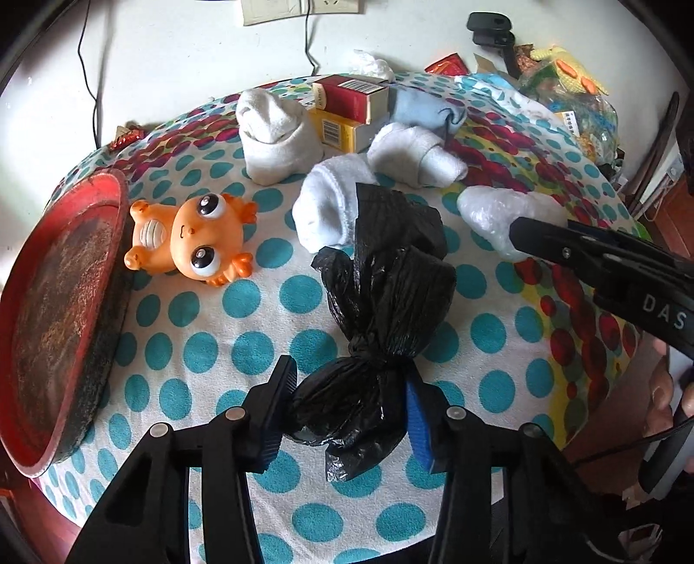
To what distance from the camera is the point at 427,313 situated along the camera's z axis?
0.109m

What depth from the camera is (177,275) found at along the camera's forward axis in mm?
157

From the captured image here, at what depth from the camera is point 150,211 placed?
123mm

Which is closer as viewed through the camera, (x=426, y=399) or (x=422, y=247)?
(x=426, y=399)

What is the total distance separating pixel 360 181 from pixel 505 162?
7.78 inches

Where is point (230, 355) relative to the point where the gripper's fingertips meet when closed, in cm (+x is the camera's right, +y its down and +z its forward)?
(-6.2, -0.2, 0.3)

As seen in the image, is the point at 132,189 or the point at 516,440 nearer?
the point at 516,440

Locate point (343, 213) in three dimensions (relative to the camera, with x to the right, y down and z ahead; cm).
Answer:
(-0.1, -3.8, 12.0)

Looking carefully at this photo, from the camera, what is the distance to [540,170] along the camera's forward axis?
206 mm

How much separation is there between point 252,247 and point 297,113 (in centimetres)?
9.6

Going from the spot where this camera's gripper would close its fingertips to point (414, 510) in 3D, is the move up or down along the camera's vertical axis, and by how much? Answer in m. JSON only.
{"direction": "down", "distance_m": 0.071}

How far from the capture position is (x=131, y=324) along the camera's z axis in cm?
14.1

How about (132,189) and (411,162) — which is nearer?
(411,162)

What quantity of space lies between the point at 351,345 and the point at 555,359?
0.436 ft

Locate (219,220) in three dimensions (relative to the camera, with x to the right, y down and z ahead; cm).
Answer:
(-6.8, -4.0, 12.9)

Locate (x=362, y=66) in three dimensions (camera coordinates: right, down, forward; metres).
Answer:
(0.024, -0.332, 0.282)

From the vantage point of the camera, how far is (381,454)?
9.0 cm

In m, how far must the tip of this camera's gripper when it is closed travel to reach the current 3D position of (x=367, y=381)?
0.031

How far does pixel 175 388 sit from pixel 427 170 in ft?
0.675

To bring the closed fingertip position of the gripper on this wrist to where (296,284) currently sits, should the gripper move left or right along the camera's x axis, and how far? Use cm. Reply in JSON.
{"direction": "left", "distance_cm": 2.8}

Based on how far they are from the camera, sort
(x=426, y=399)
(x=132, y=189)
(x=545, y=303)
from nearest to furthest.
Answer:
(x=426, y=399) → (x=545, y=303) → (x=132, y=189)

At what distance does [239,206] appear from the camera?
0.143 metres

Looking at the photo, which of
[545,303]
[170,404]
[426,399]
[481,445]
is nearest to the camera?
[481,445]

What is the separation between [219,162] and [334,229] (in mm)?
173

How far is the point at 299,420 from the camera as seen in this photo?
0.088 m

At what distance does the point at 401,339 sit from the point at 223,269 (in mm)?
105

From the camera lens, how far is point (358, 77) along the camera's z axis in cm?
21.5
